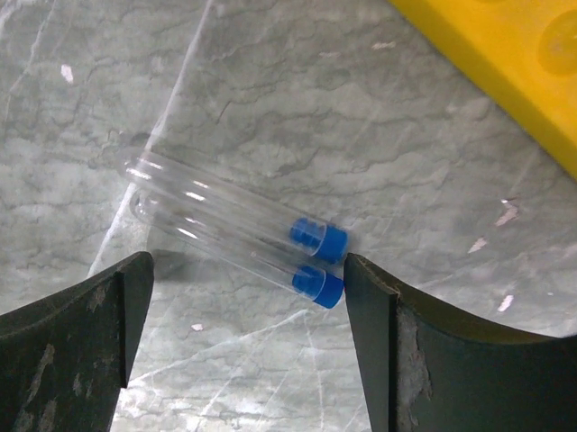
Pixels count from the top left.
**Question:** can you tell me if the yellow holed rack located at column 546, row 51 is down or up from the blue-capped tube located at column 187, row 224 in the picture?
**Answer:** up

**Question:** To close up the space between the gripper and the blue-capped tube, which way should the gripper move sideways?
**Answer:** left

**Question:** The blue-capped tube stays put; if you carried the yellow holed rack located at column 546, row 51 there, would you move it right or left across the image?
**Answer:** left

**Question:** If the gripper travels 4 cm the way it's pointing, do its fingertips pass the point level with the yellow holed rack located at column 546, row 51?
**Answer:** yes

